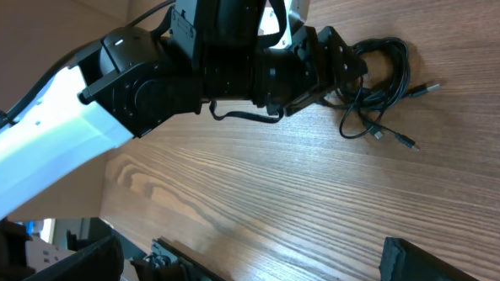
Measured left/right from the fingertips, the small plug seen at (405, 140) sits 180mm right.
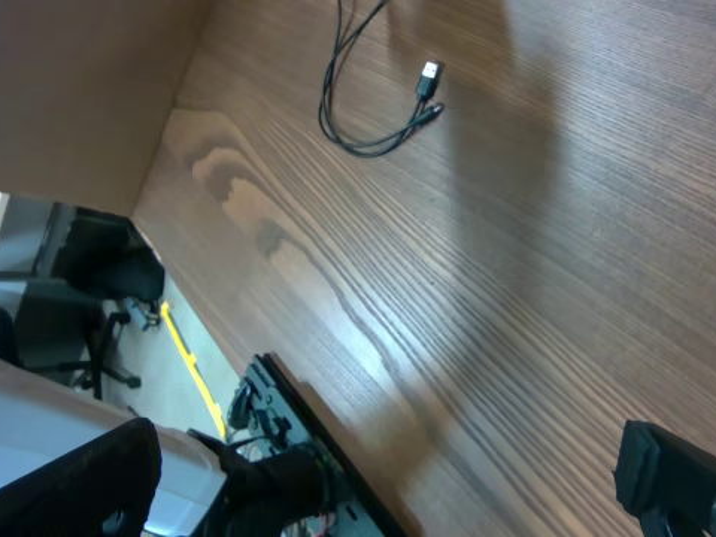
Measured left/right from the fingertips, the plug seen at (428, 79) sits 27mm right.
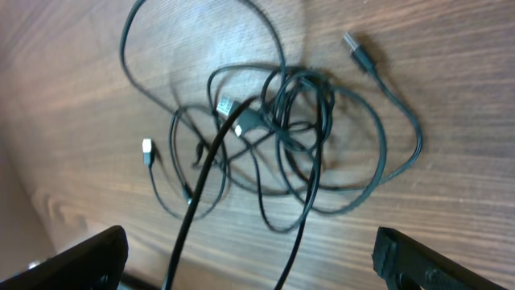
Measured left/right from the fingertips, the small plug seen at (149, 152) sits 139mm left.
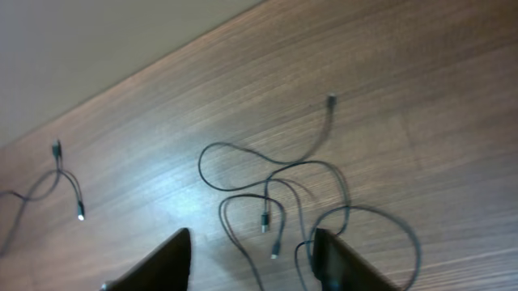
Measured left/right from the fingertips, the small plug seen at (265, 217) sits 13mm right.
